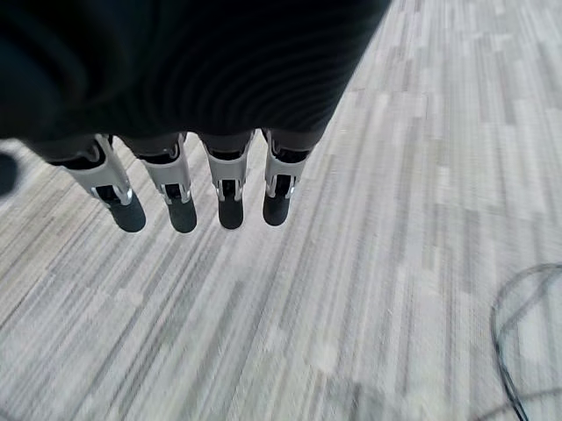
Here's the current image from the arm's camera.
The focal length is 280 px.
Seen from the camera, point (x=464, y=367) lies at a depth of 20.8 centimeters.
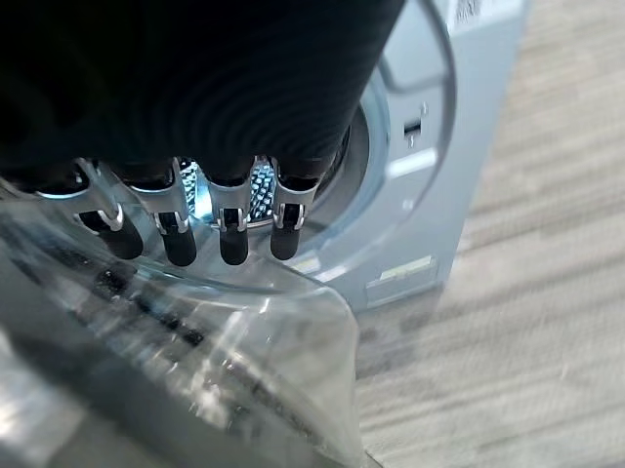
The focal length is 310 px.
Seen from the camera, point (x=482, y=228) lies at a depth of 59.0 centimeters.
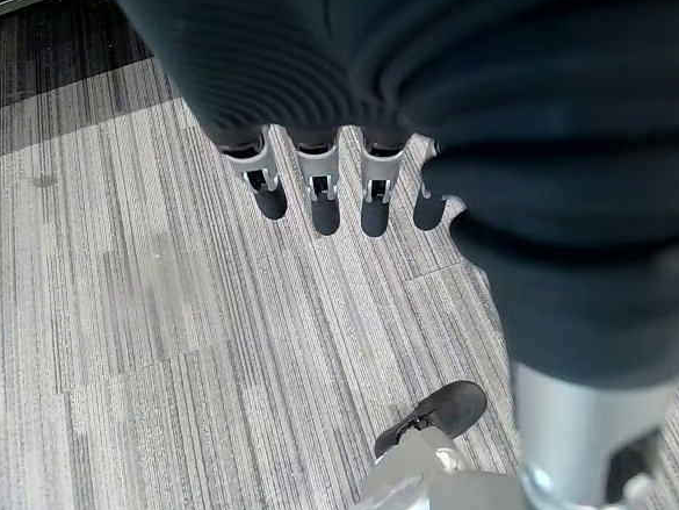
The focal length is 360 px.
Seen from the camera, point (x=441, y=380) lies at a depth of 59.4 centimeters.
